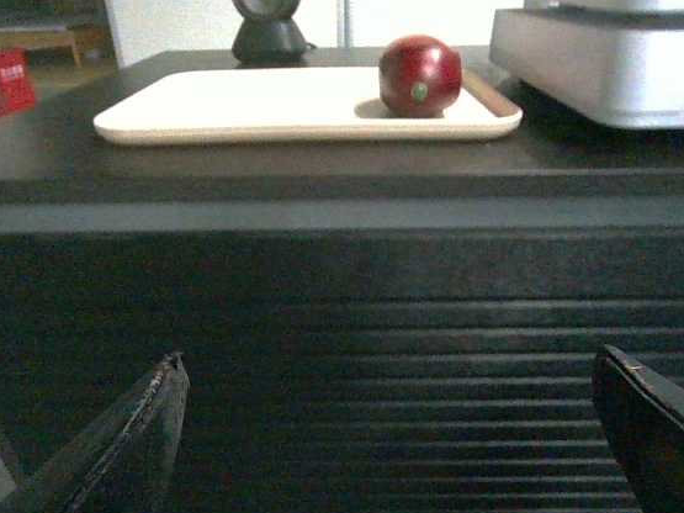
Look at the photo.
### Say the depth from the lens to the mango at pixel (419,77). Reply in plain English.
Roughly 34.4 centimetres from the viewpoint.

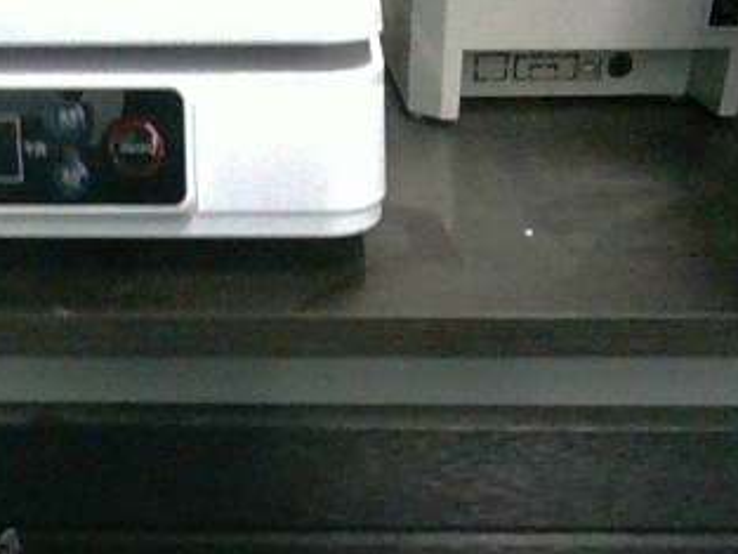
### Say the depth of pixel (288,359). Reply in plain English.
Roughly 30.7 centimetres from the viewpoint.

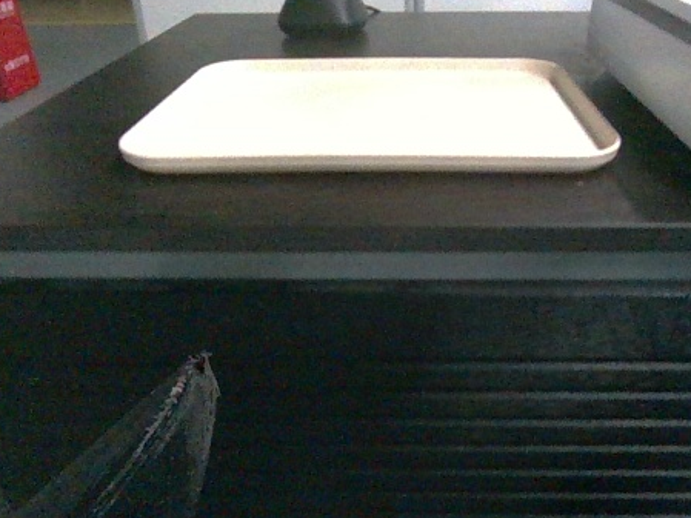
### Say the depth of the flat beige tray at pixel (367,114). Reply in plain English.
Roughly 45.9 centimetres from the viewpoint.

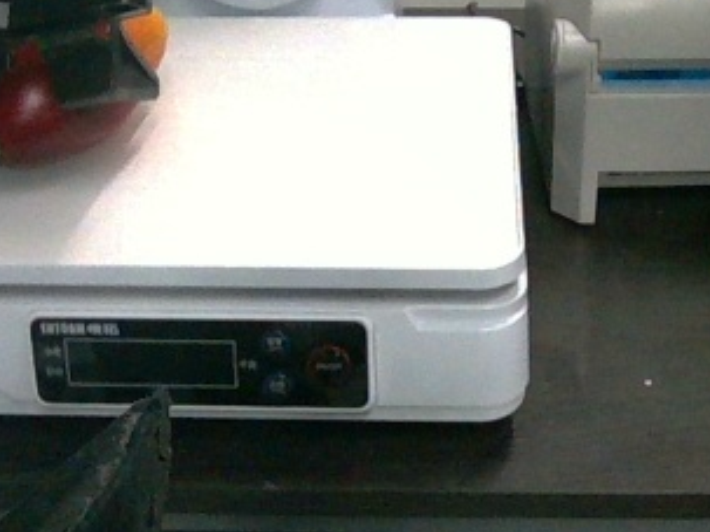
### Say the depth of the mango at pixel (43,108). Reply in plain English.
Roughly 39.0 centimetres from the viewpoint.

